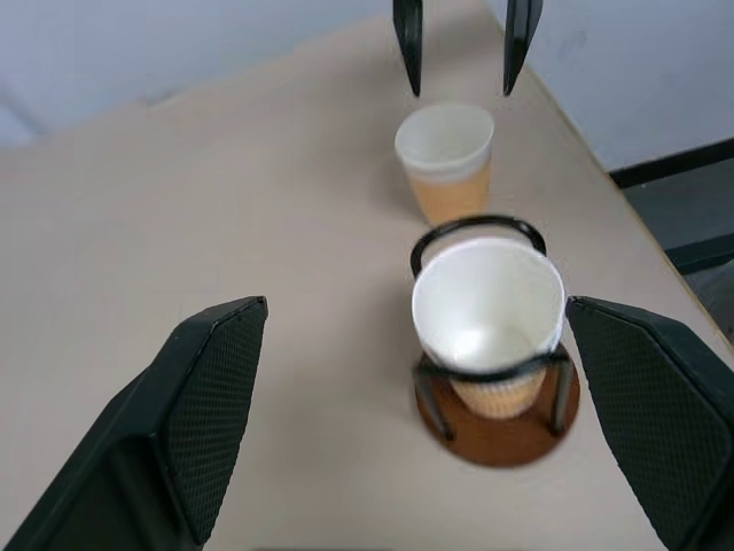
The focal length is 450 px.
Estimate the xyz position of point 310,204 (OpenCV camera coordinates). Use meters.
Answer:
(-0.056, -0.069, 0.437)

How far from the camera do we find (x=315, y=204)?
1.426ft

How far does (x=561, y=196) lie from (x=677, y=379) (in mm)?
336

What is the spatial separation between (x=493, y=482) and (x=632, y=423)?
215 mm

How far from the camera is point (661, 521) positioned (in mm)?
71

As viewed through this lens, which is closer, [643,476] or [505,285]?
[643,476]

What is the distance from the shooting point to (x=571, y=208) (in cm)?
36.3

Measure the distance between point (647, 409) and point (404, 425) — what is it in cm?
23.9

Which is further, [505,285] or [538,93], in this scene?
[538,93]

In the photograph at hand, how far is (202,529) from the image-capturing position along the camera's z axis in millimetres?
69

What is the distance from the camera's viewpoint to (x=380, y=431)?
0.989ft

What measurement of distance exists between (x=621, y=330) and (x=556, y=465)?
21.8 cm

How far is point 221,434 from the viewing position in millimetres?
76

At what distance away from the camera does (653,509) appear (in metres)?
0.072

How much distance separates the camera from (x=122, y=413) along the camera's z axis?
0.198 feet

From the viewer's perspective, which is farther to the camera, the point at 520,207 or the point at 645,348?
the point at 520,207

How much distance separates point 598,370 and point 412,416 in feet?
0.730

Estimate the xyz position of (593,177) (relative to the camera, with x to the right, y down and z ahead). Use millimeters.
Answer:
(188, -83, 374)

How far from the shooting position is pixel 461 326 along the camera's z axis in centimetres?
27.5

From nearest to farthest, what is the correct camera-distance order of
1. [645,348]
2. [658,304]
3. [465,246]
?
1. [645,348]
2. [465,246]
3. [658,304]

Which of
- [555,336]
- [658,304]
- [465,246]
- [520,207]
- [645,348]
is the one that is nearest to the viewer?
[645,348]

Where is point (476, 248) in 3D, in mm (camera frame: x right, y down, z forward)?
(57, -15, 239)

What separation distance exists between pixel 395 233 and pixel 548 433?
0.654 ft
